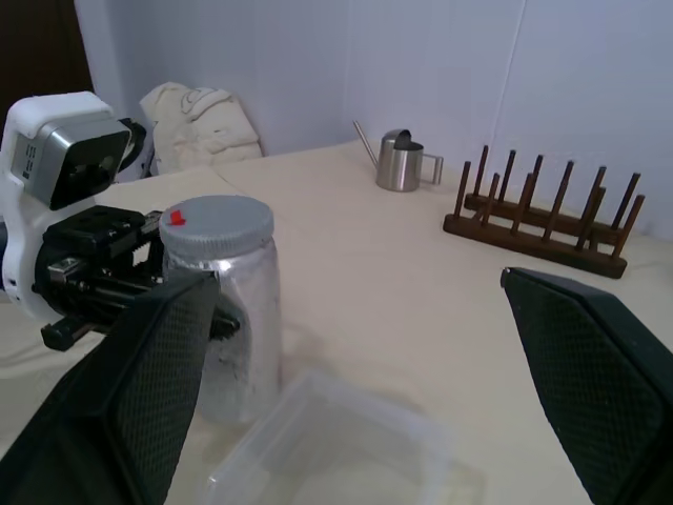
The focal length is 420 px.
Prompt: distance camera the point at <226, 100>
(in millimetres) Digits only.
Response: 1324

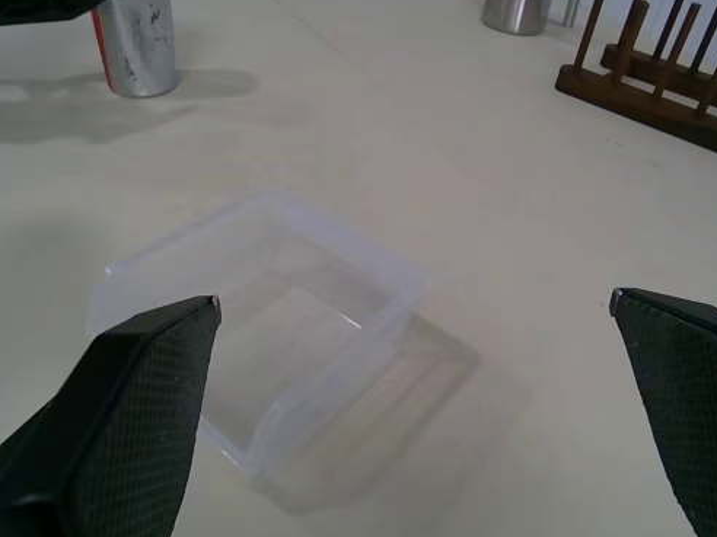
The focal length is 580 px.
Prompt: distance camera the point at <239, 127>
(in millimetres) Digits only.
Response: 424

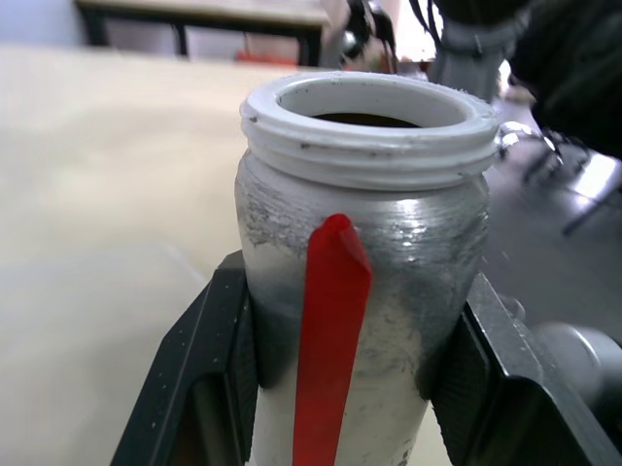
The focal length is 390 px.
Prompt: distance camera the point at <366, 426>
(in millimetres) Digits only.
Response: 72

